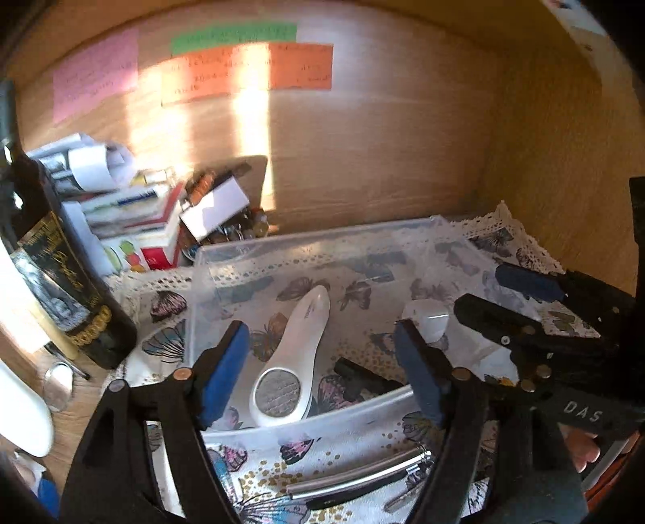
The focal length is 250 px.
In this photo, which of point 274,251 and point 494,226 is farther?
point 494,226

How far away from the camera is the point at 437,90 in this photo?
0.908 feet

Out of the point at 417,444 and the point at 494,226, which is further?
the point at 494,226

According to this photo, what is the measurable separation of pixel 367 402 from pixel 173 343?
179 mm

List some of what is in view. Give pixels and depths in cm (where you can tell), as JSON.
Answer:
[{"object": "white foot file", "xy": [290, 363], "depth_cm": 15.9}, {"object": "clear plastic bin", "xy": [282, 250]}, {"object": "silver tube", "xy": [363, 480]}, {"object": "white plug cube", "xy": [429, 323], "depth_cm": 19.1}]

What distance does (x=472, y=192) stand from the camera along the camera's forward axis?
16.42 inches

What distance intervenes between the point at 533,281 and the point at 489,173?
0.340 m

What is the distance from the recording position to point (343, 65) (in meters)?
0.233

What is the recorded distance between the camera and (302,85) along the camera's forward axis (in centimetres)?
23.9

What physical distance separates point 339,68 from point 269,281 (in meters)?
0.270

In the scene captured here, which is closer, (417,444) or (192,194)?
(417,444)

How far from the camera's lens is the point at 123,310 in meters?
0.201

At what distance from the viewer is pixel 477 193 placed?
41.1 cm

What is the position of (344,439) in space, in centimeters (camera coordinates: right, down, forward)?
(1.5, 12.9, 14.4)

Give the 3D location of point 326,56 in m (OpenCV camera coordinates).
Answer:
(0.004, -0.243, 0.220)

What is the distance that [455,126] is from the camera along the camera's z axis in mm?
321

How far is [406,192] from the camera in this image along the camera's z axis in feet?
1.246

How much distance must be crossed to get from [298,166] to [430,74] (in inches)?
9.56
